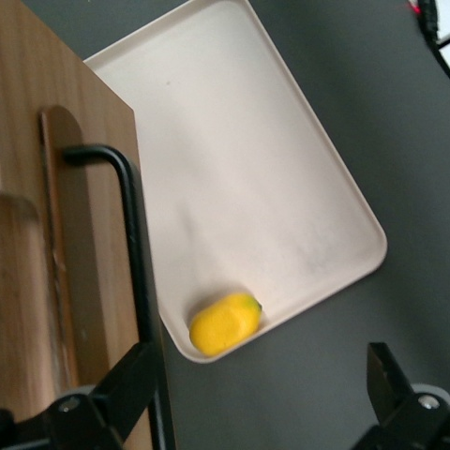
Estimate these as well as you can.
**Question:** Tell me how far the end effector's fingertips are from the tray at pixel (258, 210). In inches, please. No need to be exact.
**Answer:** The tray at pixel (258, 210) sits 11 in from the gripper's fingertips.

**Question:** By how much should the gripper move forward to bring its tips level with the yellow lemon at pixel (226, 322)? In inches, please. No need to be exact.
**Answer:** The fingertips would come level with the yellow lemon at pixel (226, 322) after a forward move of 8 in.

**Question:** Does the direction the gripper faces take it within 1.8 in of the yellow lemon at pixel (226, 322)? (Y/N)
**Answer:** N.

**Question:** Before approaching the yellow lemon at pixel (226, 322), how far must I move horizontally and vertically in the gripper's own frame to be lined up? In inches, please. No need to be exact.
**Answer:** The alignment correction needed for the yellow lemon at pixel (226, 322) in the gripper's own frame is 2 in to the left and 3 in down.

